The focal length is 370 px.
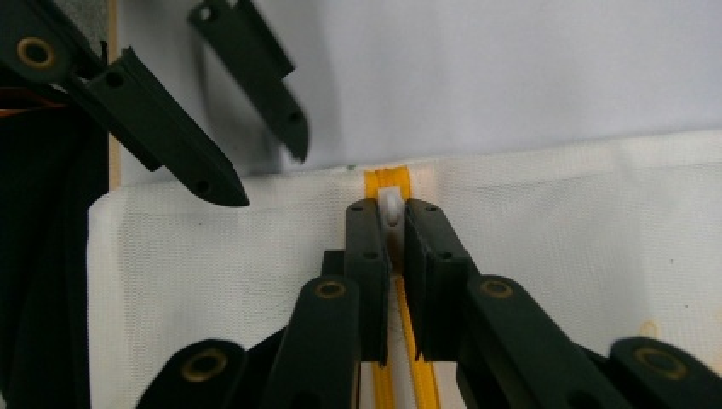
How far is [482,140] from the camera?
0.101 m

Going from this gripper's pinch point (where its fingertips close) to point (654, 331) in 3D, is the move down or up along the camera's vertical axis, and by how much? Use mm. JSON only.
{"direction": "down", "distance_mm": 26}

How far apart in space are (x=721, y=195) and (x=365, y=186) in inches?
3.74

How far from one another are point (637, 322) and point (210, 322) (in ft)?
0.365

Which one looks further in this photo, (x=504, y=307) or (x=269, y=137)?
(x=269, y=137)

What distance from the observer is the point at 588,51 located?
0.389ft

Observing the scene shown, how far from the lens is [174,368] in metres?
0.049

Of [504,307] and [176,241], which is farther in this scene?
[176,241]

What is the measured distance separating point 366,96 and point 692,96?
96 millimetres

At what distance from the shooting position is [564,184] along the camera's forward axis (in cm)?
9.8

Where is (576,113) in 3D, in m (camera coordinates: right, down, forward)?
(0.059, -0.025, 0.101)

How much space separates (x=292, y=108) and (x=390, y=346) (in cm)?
6.7

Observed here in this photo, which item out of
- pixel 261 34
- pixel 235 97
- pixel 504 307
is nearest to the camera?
pixel 504 307

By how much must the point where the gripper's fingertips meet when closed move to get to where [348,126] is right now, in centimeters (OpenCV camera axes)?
(-1.3, -3.1, 0.5)

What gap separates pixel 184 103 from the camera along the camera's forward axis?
0.118m

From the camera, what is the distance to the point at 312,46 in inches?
4.73

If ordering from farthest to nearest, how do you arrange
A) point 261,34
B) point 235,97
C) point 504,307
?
1. point 235,97
2. point 261,34
3. point 504,307

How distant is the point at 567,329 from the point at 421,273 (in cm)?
5.2

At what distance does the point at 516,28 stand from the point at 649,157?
56 mm

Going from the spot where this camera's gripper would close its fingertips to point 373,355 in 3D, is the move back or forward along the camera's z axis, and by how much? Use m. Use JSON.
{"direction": "back", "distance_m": 0.043}

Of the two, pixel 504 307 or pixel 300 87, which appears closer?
pixel 504 307

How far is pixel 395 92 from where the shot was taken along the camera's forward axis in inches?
4.65

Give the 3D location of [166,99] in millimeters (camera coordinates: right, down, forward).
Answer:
(-41, -22, 78)

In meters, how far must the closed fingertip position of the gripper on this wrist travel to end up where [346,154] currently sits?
0.026

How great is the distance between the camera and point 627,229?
0.097 m

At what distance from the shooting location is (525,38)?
11.9 cm

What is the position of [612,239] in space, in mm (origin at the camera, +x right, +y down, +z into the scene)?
(66, 9, 97)
